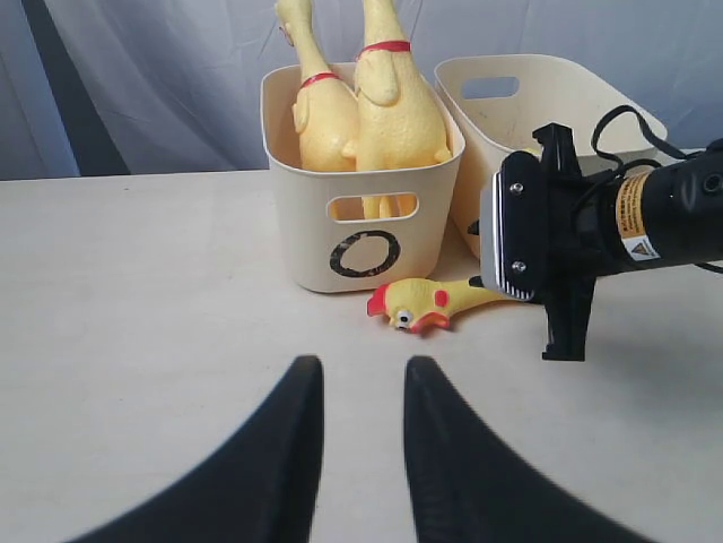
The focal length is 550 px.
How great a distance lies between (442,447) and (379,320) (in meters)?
0.44

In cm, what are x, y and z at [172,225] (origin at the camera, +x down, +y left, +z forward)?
(-2.3, 21.2, 62.9)

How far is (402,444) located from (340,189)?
0.20 meters

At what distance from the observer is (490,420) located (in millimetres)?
437

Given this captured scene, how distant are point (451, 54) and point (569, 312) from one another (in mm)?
585

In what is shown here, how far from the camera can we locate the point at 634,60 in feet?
2.77

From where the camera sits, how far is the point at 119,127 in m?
0.97

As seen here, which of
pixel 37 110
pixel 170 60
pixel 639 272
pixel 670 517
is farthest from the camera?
pixel 37 110

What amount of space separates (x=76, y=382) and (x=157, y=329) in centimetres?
7.7

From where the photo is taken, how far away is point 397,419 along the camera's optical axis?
435 millimetres

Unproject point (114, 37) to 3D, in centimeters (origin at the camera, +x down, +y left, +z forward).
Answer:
(-31.1, 36.7, 84.0)

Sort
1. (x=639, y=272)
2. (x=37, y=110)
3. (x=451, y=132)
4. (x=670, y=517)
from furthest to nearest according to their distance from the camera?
1. (x=37, y=110)
2. (x=639, y=272)
3. (x=451, y=132)
4. (x=670, y=517)

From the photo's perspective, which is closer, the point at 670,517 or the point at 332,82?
the point at 670,517

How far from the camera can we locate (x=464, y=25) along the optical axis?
794mm

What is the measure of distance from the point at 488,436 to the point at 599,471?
378 mm

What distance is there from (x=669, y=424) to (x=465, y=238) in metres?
0.26

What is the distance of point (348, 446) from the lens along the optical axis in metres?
0.42

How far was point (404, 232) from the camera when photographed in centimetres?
49.9

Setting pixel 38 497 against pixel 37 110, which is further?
pixel 37 110

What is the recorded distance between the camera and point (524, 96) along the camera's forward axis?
28.02 inches

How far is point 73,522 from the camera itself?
0.37 meters

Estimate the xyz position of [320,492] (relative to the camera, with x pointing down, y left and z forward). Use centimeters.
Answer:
(17.1, 2.8, 38.8)

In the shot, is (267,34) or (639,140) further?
(267,34)
